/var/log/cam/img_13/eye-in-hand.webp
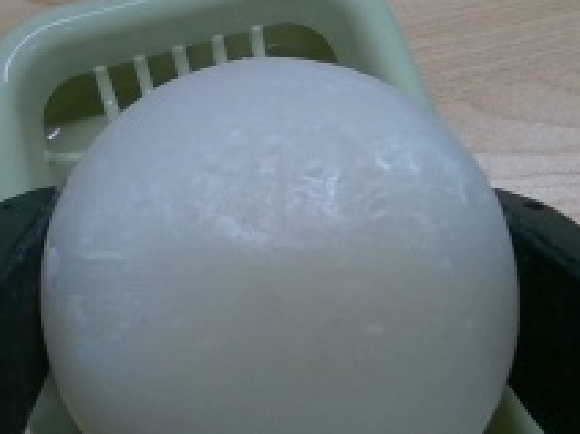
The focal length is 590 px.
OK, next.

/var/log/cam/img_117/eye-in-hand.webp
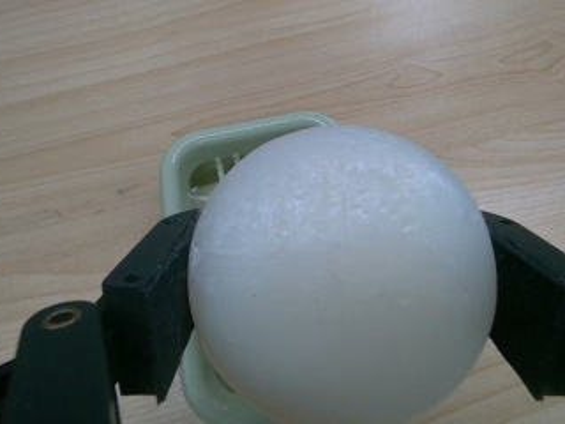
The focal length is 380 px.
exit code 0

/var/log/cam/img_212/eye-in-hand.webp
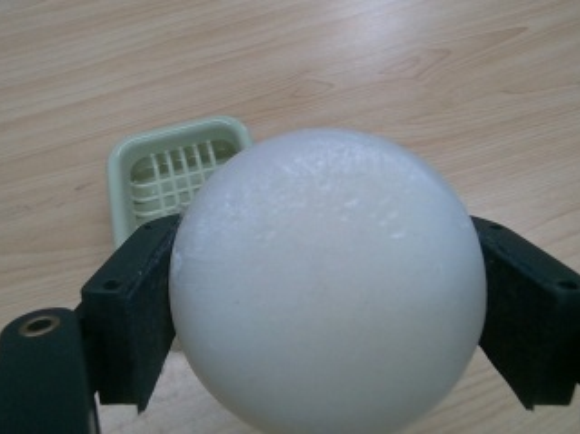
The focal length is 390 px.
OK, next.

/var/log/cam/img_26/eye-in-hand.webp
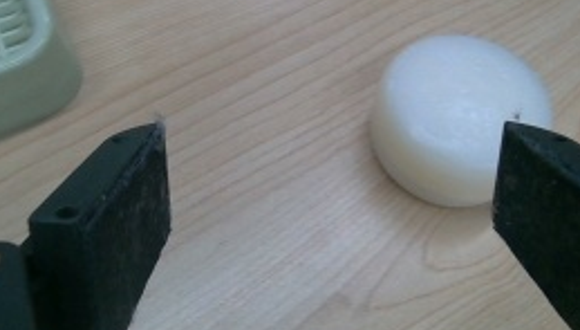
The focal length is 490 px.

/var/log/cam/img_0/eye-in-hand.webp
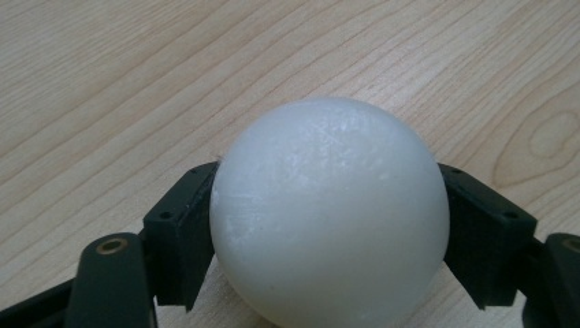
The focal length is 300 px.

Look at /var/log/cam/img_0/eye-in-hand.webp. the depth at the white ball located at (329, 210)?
Around 6.7 cm

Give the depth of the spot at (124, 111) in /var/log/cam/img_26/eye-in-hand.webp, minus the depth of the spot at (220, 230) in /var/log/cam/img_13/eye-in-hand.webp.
14.0 cm

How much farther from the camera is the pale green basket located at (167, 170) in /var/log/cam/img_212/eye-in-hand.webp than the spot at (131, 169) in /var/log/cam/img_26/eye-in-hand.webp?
15.4 cm

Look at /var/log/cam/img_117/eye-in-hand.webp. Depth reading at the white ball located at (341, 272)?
Around 6.9 cm

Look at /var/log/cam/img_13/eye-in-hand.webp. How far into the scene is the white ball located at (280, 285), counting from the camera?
Around 6.9 cm

